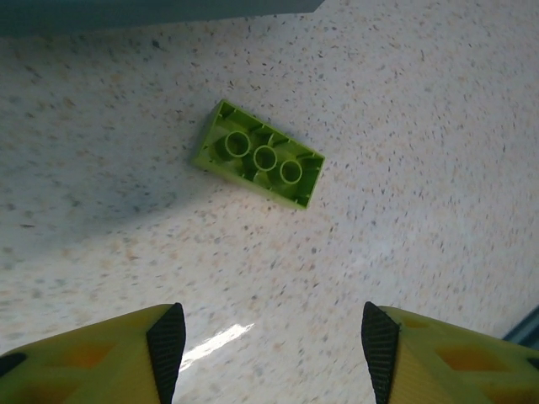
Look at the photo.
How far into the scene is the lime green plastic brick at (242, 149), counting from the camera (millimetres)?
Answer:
166 millimetres
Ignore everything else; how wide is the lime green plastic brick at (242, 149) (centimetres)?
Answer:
3.3 centimetres
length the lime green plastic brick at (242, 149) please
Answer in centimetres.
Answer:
6.4 centimetres
